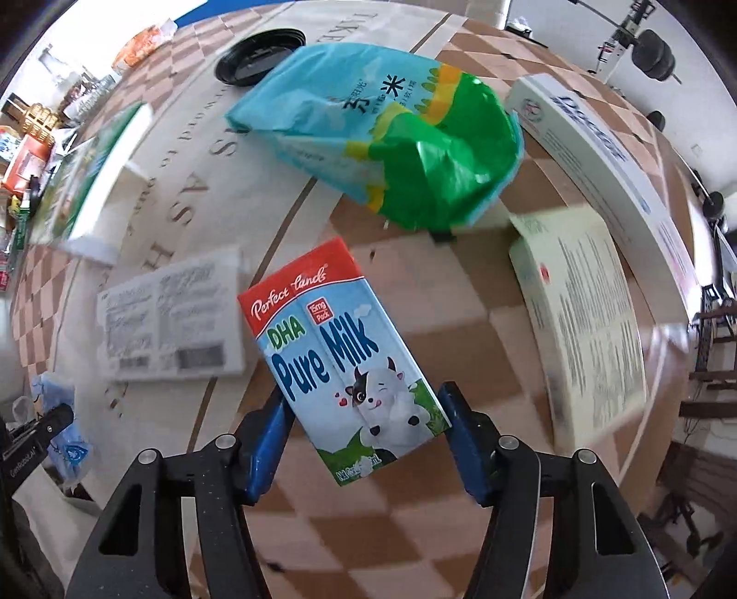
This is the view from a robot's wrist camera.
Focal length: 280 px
Input: The spot at pixel (418, 514) — depth? Report lengths in millimetres. Number only.
Output: 124
Input: The spot at pixel (184, 416) — depth? Report lengths in millimetres. Number only.
Output: 144
Input: The spot at pixel (261, 278) — depth? Report lengths in millimetres. Number only.
Output: 154
Input: The spot at pixel (248, 409) — depth? Report lengths in millimetres. Number only.
Output: 143
